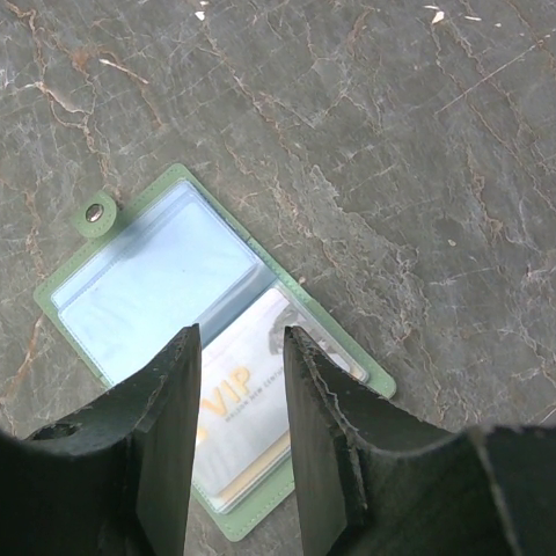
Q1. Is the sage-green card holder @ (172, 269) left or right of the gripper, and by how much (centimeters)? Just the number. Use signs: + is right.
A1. -3.5

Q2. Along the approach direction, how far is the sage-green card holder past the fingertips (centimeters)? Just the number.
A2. 7.9

